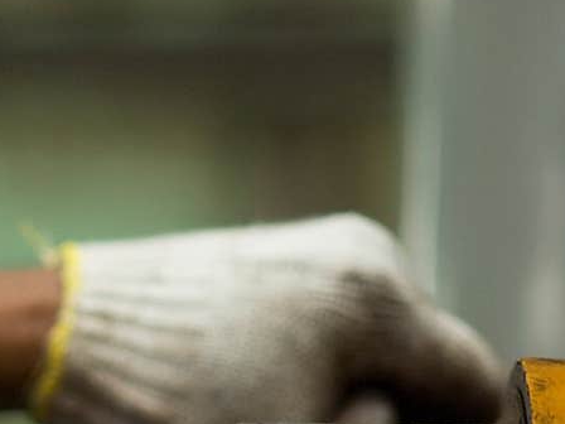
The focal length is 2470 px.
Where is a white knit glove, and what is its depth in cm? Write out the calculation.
Position in the image: (249, 341)
Opposite edges: (46, 355), (476, 335)
Size in the image = √((476 - 46)² + (355 - 335)²) = 430 px
True size ≈ 15.0 cm
Distance = focal length · true size / size in the image = 2470 · 15.0 / 430 = 86.2 cm
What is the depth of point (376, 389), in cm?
86.8
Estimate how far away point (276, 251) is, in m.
0.86
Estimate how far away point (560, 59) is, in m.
0.89
